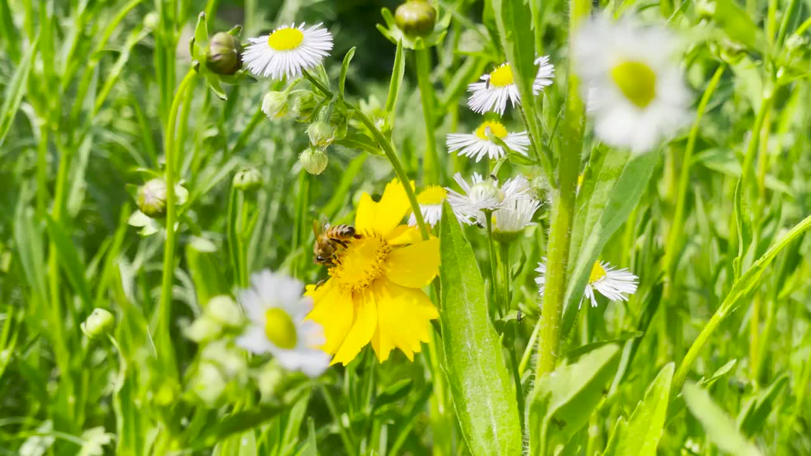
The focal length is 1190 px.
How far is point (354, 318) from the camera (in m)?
0.297
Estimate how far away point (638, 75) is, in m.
0.190
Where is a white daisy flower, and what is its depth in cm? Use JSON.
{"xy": [631, 82], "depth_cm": 18.9}
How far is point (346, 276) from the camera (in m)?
0.301
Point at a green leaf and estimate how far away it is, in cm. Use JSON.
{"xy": [602, 214], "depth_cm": 24.1}
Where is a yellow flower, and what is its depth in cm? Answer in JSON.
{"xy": [378, 284], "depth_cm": 30.1}
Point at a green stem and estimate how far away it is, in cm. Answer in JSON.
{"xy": [170, 232], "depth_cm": 26.1}
